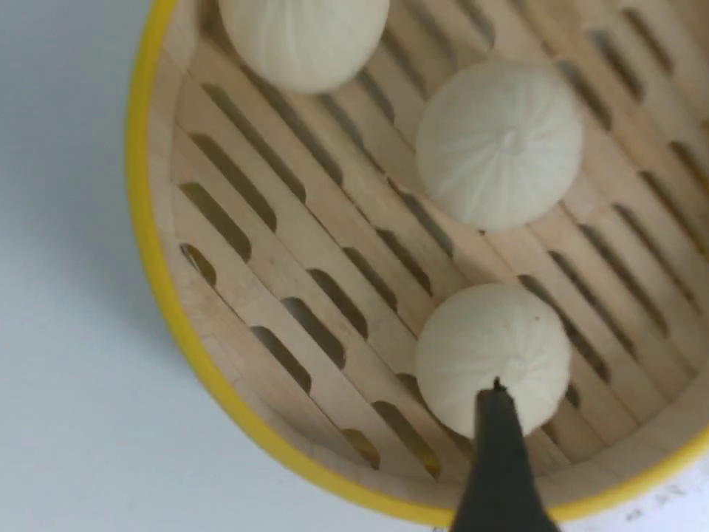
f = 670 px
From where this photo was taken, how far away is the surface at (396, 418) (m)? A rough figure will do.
Looks like 0.26 metres.
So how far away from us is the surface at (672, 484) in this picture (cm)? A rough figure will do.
Its depth is about 29 centimetres.
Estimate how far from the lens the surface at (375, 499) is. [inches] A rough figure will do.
Around 9 inches.
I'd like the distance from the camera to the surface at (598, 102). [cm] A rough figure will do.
I'd say 26 centimetres.
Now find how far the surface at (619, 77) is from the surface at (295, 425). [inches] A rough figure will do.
Close to 7 inches.
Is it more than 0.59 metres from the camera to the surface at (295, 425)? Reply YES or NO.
NO
